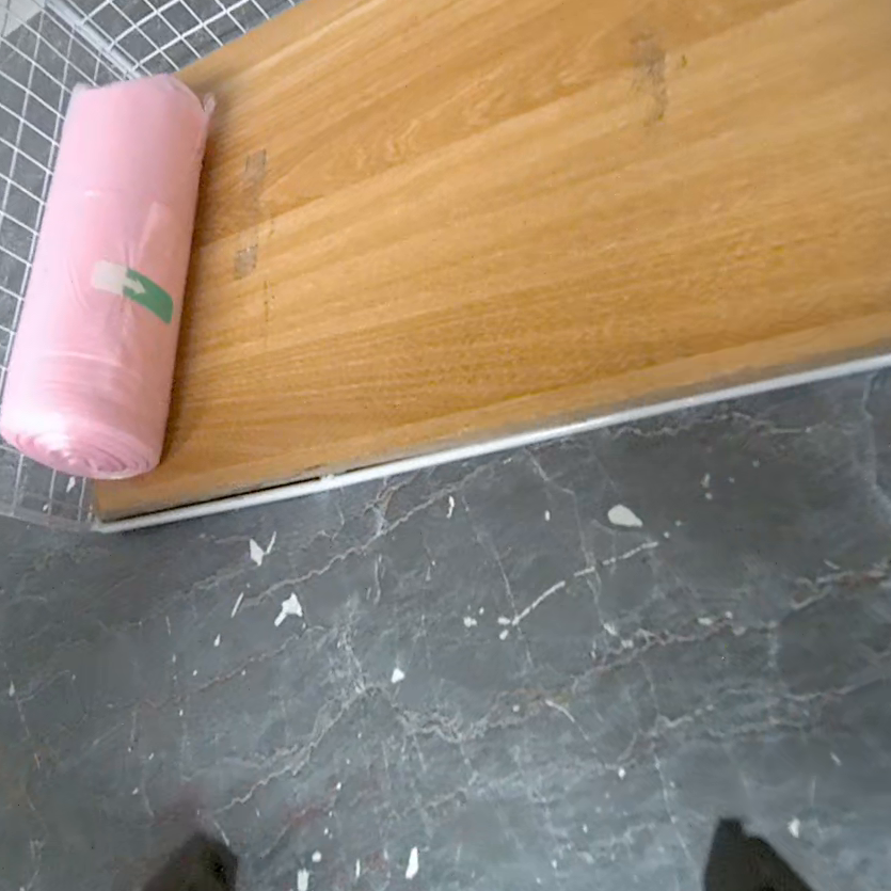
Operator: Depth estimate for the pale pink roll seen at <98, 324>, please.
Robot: 8.9 inches
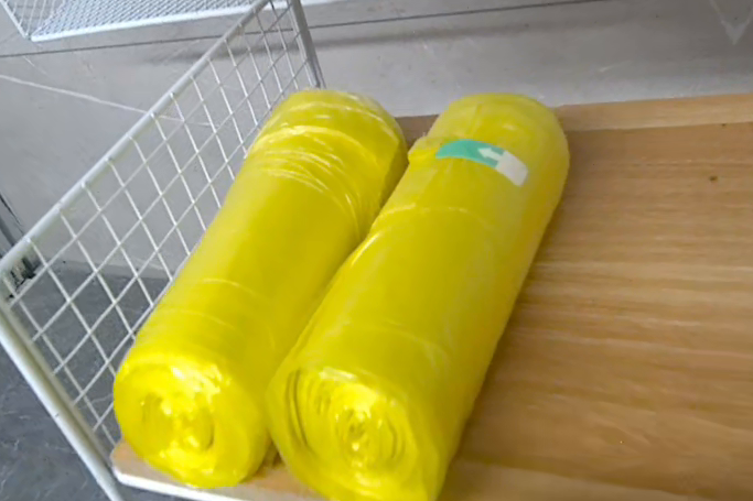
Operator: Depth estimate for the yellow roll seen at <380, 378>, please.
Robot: 6.6 inches
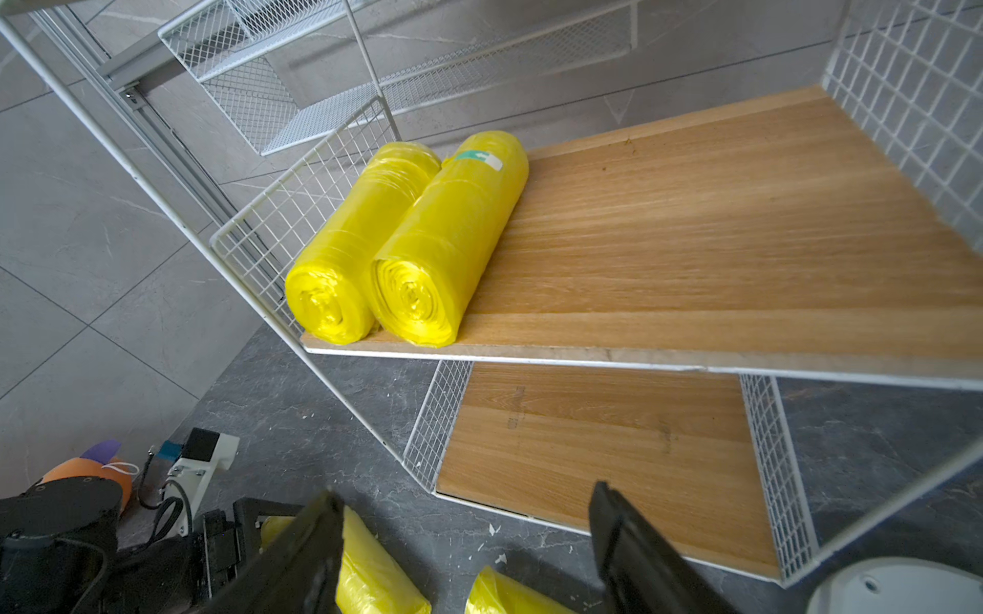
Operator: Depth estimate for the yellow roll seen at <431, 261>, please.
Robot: 5.7 inches
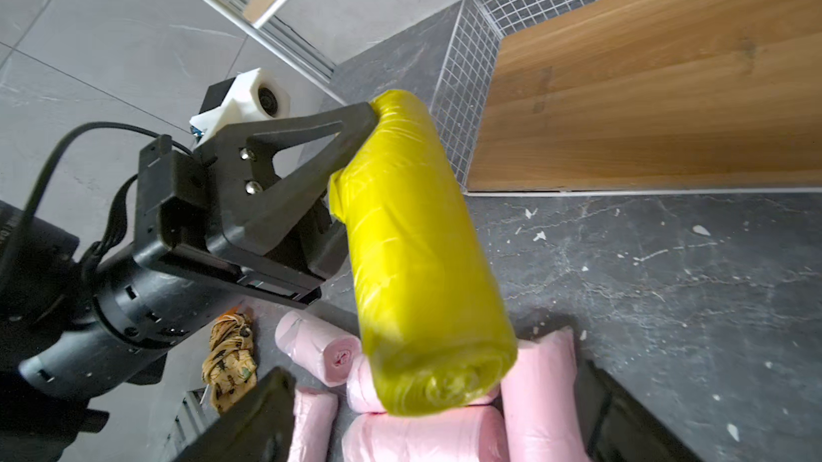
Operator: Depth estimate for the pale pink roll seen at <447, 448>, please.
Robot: 9.2 inches
